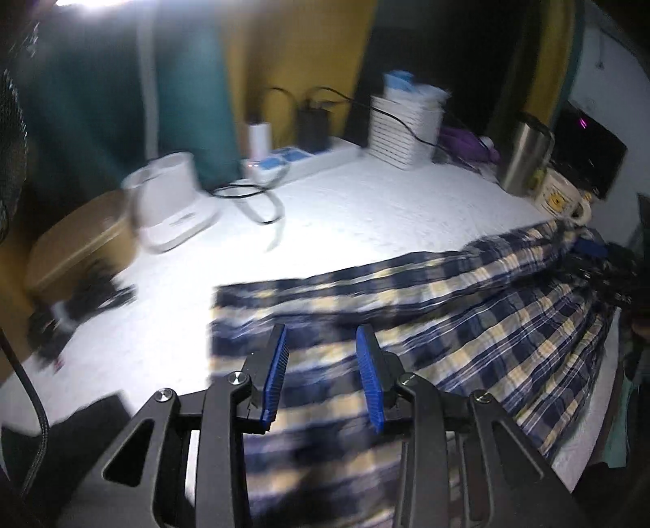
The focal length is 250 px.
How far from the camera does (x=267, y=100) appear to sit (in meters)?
0.297

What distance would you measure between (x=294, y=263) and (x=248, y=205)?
11.9 centimetres

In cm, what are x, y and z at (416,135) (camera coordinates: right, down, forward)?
(15.0, -21.6, 34.2)

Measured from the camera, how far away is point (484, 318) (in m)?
0.184

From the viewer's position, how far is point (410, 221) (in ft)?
0.972

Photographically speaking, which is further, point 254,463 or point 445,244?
point 445,244

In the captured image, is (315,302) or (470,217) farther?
(470,217)

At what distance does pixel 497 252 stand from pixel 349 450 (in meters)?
0.212

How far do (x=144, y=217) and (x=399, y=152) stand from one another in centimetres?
39.7

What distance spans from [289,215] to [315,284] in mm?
119

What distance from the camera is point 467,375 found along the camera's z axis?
6.10 inches

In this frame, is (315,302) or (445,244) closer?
(315,302)

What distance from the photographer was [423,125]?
0.335 m

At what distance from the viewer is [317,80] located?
29.7 centimetres

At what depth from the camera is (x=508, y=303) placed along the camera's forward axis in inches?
7.45

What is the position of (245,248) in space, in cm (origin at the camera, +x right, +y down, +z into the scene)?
(-8.1, -2.2, 25.1)

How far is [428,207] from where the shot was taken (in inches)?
12.59
